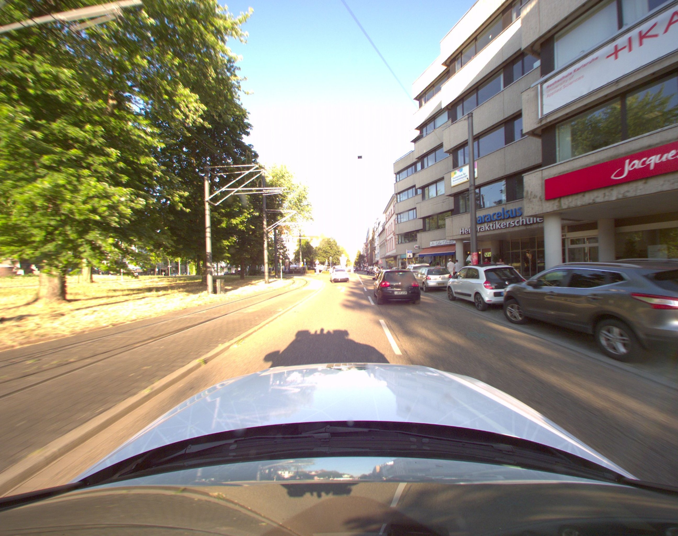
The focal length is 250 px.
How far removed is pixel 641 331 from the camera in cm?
375

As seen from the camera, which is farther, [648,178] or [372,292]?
[372,292]

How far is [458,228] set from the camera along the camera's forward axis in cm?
2142

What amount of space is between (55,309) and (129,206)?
13.8 feet

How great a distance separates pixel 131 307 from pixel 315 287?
12033 mm

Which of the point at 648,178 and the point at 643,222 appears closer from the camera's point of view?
the point at 648,178

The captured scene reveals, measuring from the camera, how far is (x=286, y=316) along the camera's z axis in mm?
8306

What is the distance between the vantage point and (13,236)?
8.01 m

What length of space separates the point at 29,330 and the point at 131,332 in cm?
208

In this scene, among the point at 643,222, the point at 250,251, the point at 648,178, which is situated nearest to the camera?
the point at 648,178

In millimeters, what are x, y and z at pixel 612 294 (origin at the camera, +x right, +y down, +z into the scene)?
(4363, 452, 4112)

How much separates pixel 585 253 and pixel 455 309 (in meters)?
13.9

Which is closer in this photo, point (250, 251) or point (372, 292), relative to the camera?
point (372, 292)

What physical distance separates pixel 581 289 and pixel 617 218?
1372 centimetres

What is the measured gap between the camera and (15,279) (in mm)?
24742

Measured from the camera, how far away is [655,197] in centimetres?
915

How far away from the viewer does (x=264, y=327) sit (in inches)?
272

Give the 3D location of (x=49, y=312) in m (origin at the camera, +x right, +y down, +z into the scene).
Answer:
(-9.11, 1.39, 7.86)

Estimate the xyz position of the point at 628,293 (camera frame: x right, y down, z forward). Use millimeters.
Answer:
(4467, 423, 3981)

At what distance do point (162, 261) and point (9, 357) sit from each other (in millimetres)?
7441

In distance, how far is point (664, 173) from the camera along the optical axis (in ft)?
26.7

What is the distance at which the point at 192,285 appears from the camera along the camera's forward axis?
1949cm

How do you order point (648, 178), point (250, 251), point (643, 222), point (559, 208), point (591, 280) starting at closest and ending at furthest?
point (591, 280) → point (648, 178) → point (559, 208) → point (643, 222) → point (250, 251)
